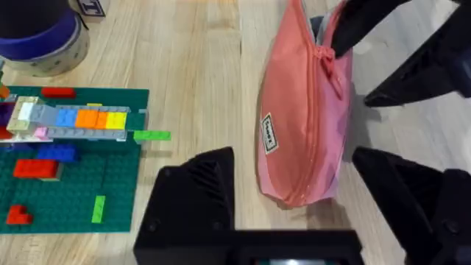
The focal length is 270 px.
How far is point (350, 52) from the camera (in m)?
0.30
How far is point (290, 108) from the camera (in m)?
0.24
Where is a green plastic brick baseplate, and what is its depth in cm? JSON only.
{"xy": [57, 202], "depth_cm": 25.4}
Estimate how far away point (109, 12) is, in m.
0.37
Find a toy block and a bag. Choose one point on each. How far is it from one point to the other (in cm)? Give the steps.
Toy block: pixel (87, 116), depth ≈ 23.2 cm
Bag: pixel (305, 104), depth ≈ 22.6 cm
Offset across the image ≈ 18.7 cm
Depth offset = 23.2 - 22.6 = 0.6 cm
Straight-line distance = √(offset across the image² + depth offset²) = √(18.7² + 0.6²) = 18.7 cm
